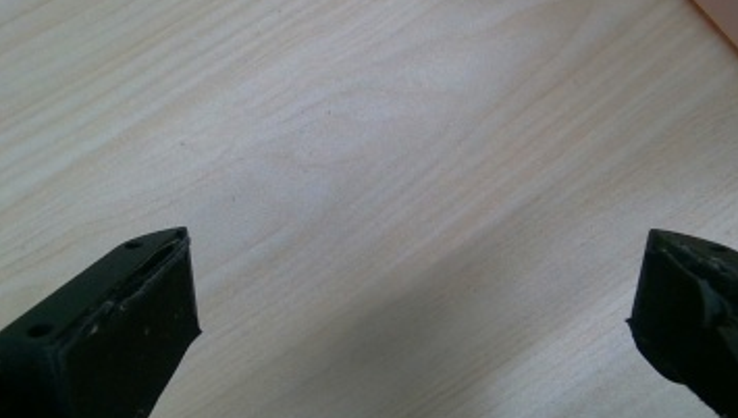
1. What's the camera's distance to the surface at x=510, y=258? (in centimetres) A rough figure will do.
Approx. 14 centimetres.
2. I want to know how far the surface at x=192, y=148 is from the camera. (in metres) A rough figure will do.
Approx. 0.16 metres.
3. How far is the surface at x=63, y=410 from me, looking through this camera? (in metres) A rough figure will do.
Approx. 0.06 metres.
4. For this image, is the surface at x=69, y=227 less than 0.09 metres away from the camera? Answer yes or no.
No.
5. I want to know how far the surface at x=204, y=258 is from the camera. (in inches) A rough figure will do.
Approx. 6 inches.
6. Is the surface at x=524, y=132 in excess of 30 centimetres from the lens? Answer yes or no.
No.
